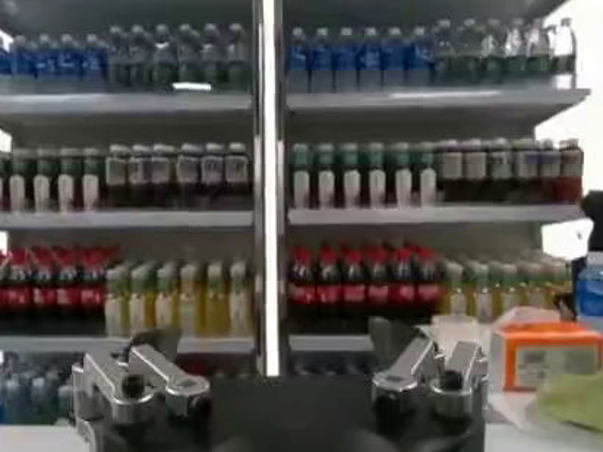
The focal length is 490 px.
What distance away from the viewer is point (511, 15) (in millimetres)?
1741

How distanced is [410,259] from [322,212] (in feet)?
0.96

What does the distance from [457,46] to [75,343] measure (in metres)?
1.41

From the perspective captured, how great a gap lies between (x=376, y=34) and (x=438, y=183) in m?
0.49

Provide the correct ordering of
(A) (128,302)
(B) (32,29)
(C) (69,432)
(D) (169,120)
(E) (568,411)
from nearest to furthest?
(C) (69,432)
(E) (568,411)
(A) (128,302)
(D) (169,120)
(B) (32,29)

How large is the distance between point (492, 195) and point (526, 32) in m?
0.50

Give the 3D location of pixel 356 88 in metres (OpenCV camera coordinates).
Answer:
(0.163, -0.416, 1.488)

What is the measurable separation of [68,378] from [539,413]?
1279 millimetres

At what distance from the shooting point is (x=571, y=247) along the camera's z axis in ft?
5.52

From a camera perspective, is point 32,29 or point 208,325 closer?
point 208,325

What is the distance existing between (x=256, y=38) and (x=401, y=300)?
2.680 ft

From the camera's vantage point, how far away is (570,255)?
1.69 metres

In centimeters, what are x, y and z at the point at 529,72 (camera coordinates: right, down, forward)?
(67.9, -46.0, 150.4)

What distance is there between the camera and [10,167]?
4.565 feet

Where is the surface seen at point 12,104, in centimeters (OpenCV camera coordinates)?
(-86.3, -36.3, 138.0)

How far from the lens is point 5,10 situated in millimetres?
1594

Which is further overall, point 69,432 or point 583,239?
point 583,239

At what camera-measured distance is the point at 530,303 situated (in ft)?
4.60

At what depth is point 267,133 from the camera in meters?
1.26

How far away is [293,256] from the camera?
55.68 inches

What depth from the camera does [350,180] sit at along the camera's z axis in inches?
56.02

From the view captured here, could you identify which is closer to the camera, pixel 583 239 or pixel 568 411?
pixel 568 411

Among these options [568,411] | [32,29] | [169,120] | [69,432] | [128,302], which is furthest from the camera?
[32,29]
